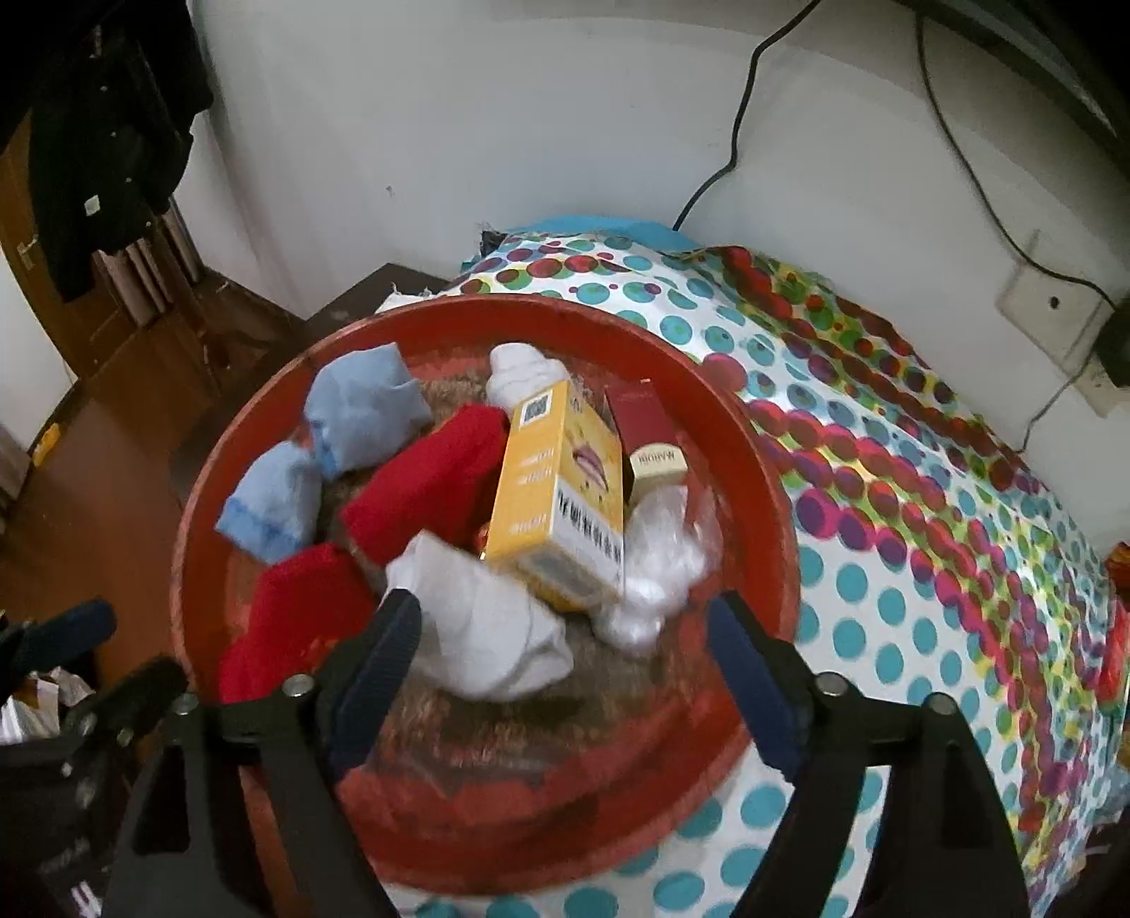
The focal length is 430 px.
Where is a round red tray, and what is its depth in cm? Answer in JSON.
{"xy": [770, 488], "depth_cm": 19.4}
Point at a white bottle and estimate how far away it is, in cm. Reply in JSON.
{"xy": [523, 371], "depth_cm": 23.1}
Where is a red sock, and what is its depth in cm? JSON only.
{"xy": [424, 488], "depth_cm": 17.0}
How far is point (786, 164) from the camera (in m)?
0.24
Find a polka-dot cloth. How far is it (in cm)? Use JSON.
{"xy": [919, 537], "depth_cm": 21.8}
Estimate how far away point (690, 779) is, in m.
0.13
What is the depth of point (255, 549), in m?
0.18
